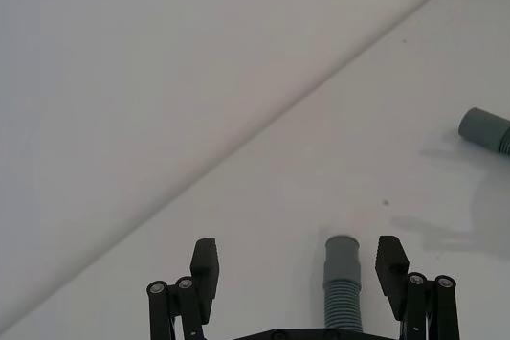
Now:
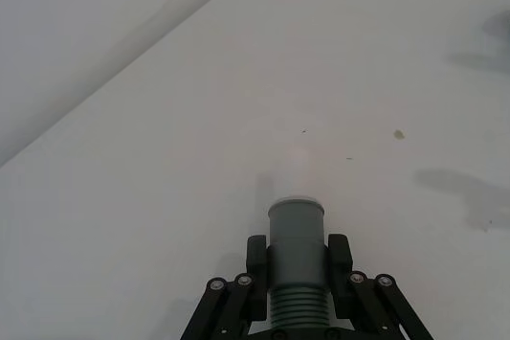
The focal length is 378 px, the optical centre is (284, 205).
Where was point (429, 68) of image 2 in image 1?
[405, 163]
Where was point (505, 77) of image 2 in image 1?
[455, 166]
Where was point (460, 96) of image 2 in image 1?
[424, 178]
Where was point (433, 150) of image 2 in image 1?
[404, 210]
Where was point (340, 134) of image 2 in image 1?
[347, 202]
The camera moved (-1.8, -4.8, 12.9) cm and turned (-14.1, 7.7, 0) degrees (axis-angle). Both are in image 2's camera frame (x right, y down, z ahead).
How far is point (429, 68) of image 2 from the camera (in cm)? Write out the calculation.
In image 1: (405, 163)
Lens distortion: small
Without the rotation = (405, 163) rotated by (14.1, -7.7, 0) degrees = (356, 67)
Parallax in x = 356 − 429 = -73 px
Pixels from centre = 356 − 284 = 72 px
Depth = (focal length × move right − pixels from centre × move ahead) ÷ parallax = (378 × (-1.8) − 72 × 12.9) ÷ (-73) = (-680.4 − 928.8) ÷ (-73) = -1609.2 ÷ (-73) = 22.0 cm
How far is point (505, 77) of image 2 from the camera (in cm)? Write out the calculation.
In image 1: (455, 166)
Lens distortion: small
Without the rotation = (455, 166) rotated by (14.1, -7.7, 0) degrees = (404, 72)
Parallax in x = 404 − 505 = -101 px
Pixels from centre = 404 − 284 = 120 px
Depth = (focal length × move right − pixels from centre × move ahead) ÷ parallax = (378 × (-1.8) − 120 × 12.9) ÷ (-101) = (-680.4 − 1548) ÷ (-101) = -2228.4 ÷ (-101) = 22.1 cm
